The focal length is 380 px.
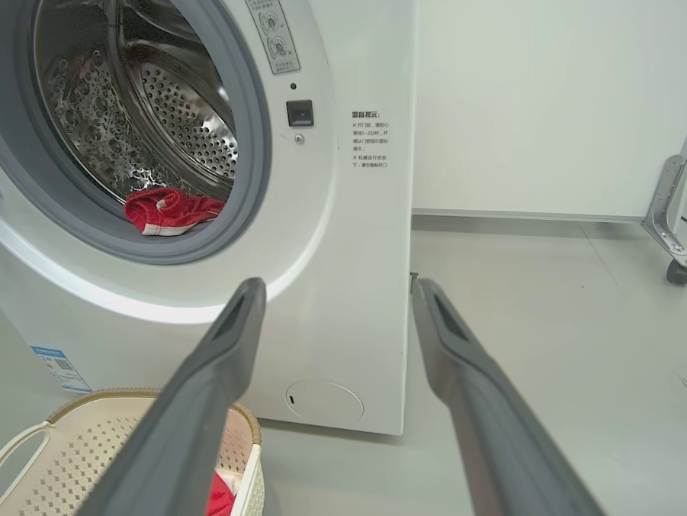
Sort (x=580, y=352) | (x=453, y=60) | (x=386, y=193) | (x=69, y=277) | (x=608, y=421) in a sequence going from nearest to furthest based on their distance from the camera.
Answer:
(x=386, y=193), (x=69, y=277), (x=608, y=421), (x=580, y=352), (x=453, y=60)

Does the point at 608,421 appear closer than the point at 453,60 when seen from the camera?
Yes

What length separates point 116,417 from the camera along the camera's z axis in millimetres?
462

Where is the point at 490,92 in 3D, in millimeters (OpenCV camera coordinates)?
(301, -338, 774)

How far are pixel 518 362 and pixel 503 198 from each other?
1.402ft

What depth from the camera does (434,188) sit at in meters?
0.926

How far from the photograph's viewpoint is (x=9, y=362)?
0.678 metres

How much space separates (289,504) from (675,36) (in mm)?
987

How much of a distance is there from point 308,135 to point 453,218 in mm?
822

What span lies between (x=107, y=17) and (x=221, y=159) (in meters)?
0.278

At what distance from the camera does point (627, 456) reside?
1.647ft

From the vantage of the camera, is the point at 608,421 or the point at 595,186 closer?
the point at 608,421

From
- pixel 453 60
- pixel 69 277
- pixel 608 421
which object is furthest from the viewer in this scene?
pixel 453 60

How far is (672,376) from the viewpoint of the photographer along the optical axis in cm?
60.3

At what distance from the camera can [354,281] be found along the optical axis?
36.4 cm

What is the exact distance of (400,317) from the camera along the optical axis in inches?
15.10

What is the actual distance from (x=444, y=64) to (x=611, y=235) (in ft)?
1.964

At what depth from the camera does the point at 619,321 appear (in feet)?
2.321

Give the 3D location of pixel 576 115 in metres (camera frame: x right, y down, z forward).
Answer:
(0.473, -0.290, 0.774)

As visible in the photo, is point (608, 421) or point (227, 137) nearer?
point (608, 421)

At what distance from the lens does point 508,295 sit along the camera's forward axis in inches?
30.89

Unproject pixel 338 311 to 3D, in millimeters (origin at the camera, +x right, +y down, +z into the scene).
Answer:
(-6, 55, 390)

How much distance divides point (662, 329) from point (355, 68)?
0.756 metres
